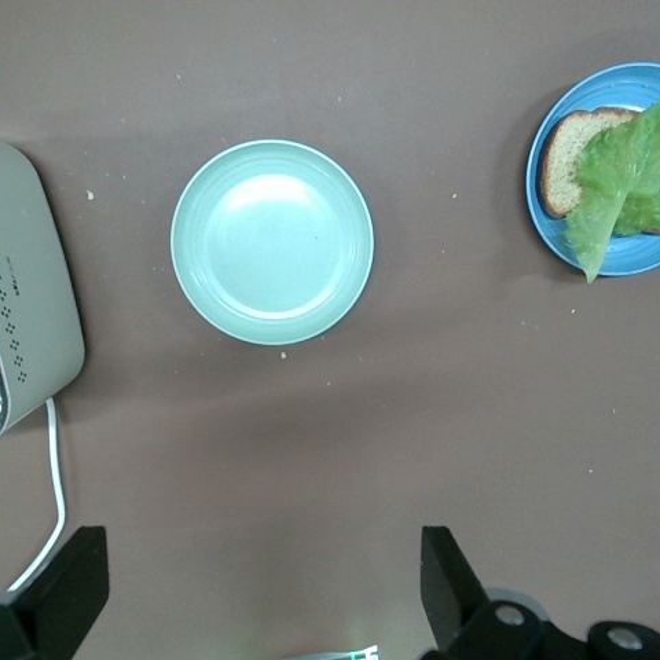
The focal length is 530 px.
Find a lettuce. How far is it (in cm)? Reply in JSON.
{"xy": [635, 171], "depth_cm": 48.5}
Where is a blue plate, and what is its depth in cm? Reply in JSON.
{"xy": [635, 85], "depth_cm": 50.9}
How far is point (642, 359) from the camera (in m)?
0.58
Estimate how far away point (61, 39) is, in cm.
49.7
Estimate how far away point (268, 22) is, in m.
0.50
